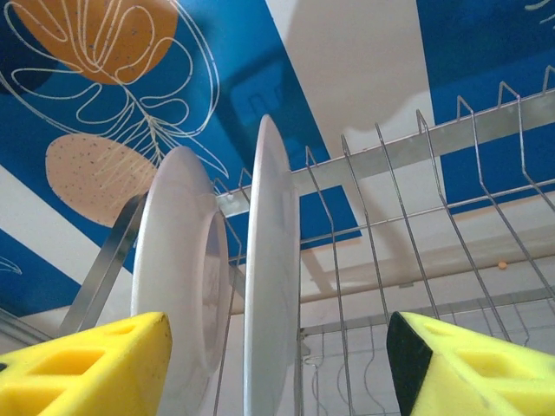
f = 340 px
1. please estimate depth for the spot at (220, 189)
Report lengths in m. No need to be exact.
0.47 metres
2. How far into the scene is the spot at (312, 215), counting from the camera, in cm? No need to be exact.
49 centimetres
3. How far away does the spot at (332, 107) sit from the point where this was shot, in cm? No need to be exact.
37 centimetres
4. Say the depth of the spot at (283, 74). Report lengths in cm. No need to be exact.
35 centimetres
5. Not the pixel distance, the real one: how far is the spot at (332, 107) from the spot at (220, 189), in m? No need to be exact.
0.19 metres
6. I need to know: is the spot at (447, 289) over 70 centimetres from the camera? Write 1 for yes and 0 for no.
0
